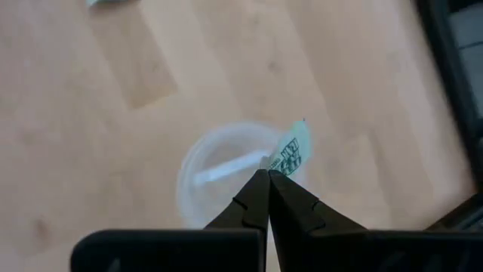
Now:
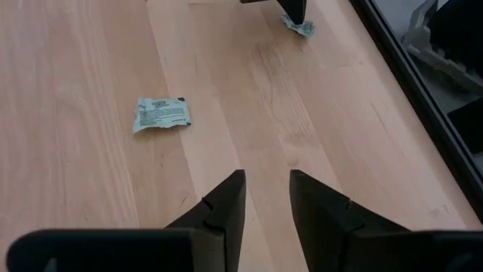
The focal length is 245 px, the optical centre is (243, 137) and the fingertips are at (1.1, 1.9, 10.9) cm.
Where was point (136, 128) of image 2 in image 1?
[90, 1]
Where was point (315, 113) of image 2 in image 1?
out of view
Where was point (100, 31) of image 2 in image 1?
out of view
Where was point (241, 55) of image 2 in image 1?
out of view
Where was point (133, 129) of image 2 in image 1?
[87, 2]
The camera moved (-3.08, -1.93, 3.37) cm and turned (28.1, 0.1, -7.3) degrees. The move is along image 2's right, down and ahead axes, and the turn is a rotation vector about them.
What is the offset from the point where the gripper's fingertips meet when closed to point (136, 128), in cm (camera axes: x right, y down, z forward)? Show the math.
In image 1: (90, 1)
Lens distortion: too large to triangulate
Estimated depth ≈ 20.7 cm
Right of the camera = (x − centre x) × depth / focal length = (136 − 243) × 20.7 / 245 = -9.0 cm
Down from the camera = (y − centre y) × depth / focal length = (128 − 137) × 20.7 / 245 = -0.8 cm
From the fingertips = (right, down, depth) − fingertips = (-9.0, -0.8, 20.7) − (1.1, 1.9, 10.9) = (-10.1, -2.7, 9.8) cm
Is that point where the fingertips would close? no
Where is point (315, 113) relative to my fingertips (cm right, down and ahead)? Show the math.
In image 1: out of view, so can't triangulate
Estimated depth ≈ 27.3 cm
Right of the camera = (x − centre x) × depth / focal length = (315 − 243) × 27.3 / 245 = 8.0 cm
Down from the camera = (y − centre y) × depth / focal length = (113 − 137) × 27.3 / 245 = -2.7 cm
From the fingertips = (right, down, depth) − fingertips = (8.0, -2.7, 27.3) − (1.1, 1.9, 10.9) = (6.9, -4.6, 16.4) cm
Is that point where the fingertips would close? no
